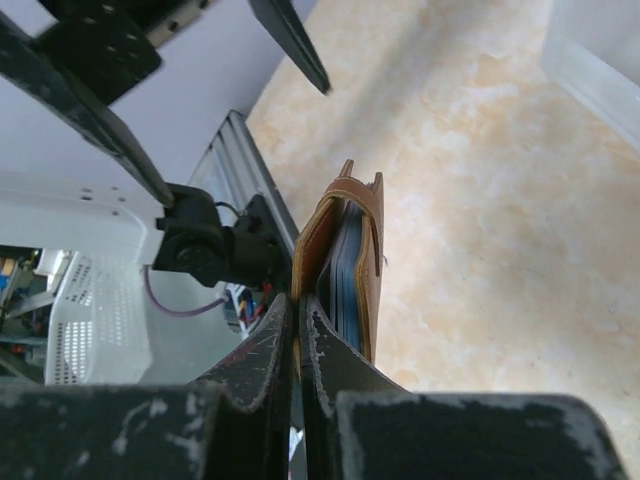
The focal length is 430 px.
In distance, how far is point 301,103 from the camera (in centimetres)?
55.4

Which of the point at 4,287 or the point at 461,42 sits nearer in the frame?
the point at 461,42

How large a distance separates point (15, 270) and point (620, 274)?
3.050 metres

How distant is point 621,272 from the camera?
9.91 inches

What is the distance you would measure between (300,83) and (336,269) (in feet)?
1.575

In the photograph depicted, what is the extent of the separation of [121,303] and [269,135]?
41.3cm

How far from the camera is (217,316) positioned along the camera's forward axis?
583 millimetres

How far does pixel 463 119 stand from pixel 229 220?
1.198 ft

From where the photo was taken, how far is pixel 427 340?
13.33 inches

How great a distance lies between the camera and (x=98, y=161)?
26.96 inches

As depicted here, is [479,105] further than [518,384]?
Yes

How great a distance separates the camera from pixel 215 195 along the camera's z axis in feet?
2.199

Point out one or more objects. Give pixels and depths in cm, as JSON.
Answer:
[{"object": "card holder", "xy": [326, 240], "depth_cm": 15.4}, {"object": "bluish sleeves", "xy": [349, 284], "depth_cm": 13.9}]

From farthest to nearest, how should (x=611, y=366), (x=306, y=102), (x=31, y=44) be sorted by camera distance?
(x=306, y=102) → (x=611, y=366) → (x=31, y=44)

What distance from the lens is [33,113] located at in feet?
1.970

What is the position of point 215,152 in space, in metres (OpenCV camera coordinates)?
(-0.173, -0.144, 0.711)

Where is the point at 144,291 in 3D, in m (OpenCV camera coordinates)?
(-0.336, 0.098, 0.817)

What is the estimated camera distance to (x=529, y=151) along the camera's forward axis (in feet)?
1.020
